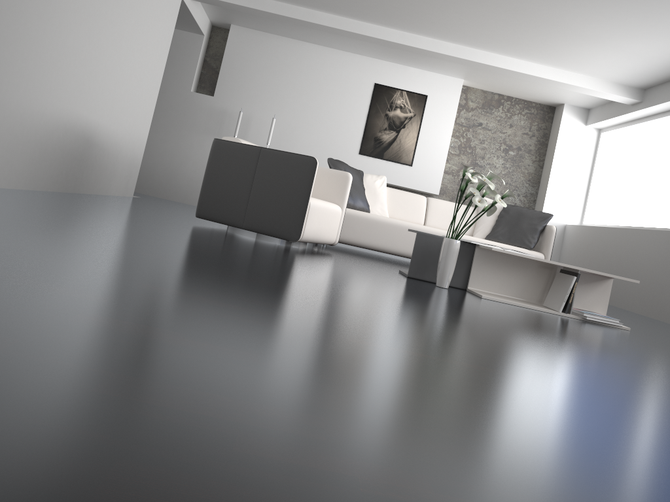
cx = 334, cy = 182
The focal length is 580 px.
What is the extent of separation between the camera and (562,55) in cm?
618

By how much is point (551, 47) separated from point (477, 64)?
893 millimetres

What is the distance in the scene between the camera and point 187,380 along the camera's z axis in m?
0.88

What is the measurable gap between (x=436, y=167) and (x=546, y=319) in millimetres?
4829

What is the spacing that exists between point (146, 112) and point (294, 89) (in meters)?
2.33

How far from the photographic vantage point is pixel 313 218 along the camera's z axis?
4118 mm

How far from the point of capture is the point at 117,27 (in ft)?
15.7

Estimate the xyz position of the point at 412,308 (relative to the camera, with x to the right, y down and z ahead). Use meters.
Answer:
(0.31, 0.51, 2.29)

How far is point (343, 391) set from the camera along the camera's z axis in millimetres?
999

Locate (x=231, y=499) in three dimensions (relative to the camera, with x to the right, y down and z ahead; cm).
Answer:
(-10, 31, 57)

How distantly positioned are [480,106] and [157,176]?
458cm

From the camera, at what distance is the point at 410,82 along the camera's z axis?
7.88 meters

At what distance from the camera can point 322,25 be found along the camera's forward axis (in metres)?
6.54

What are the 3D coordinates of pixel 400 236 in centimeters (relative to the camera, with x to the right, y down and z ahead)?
(61, 50, 532)

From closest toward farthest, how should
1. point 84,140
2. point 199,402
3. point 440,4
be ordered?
point 199,402 → point 84,140 → point 440,4

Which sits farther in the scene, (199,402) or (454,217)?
(454,217)

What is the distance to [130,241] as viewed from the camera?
7.86 feet

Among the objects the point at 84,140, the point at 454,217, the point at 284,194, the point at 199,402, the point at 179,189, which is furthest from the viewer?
the point at 179,189

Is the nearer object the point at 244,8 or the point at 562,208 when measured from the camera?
the point at 244,8

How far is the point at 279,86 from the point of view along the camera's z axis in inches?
307

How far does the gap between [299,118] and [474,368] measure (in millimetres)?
6540

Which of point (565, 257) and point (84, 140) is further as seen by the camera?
point (565, 257)

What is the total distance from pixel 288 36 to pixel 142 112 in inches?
102
